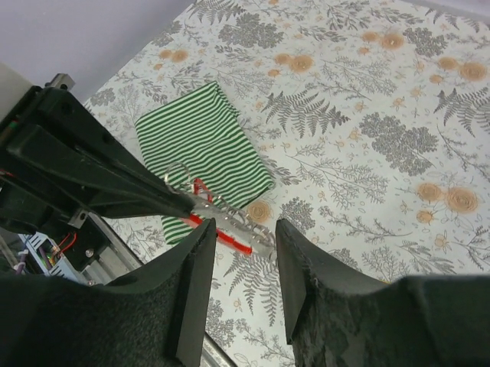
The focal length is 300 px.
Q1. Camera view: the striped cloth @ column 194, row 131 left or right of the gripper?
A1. Left

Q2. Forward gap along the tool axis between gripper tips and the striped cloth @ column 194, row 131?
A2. 35.6 cm

